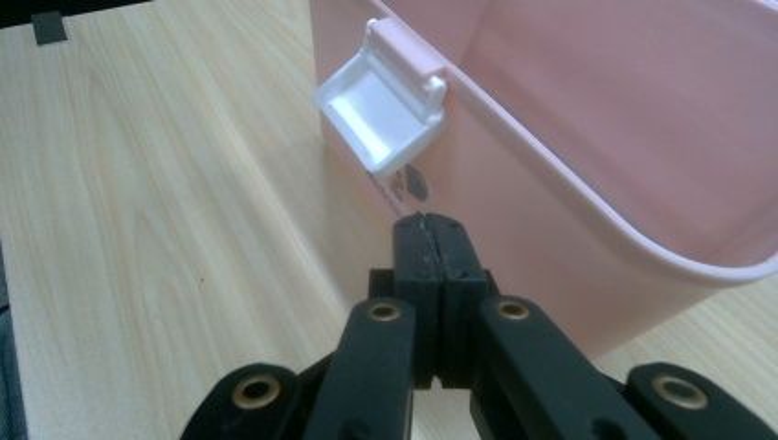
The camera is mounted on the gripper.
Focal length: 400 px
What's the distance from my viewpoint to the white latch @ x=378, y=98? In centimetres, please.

14.1

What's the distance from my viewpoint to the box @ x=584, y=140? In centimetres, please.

26.7

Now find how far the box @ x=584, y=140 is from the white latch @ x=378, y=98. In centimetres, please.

18.5

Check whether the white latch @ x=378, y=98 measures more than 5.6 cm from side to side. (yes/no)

No.

